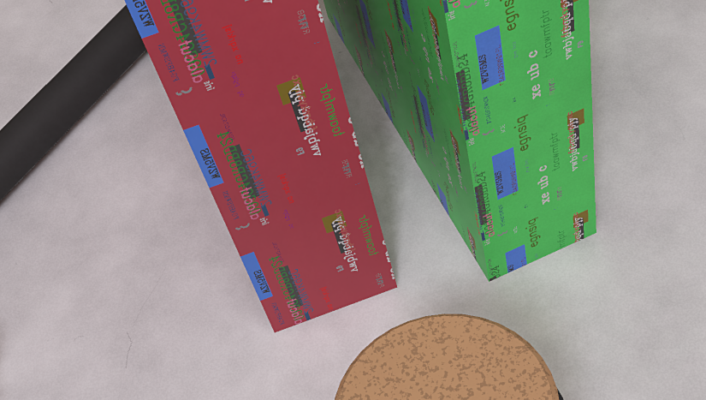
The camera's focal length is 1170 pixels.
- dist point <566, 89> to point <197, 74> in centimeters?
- 14.2 cm
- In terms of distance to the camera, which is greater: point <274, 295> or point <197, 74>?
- point <274, 295>
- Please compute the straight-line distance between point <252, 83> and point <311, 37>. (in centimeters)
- 2.7 cm
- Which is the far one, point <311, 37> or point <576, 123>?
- point <576, 123>
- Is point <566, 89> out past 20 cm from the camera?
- yes
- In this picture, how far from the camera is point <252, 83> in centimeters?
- 40.7 cm
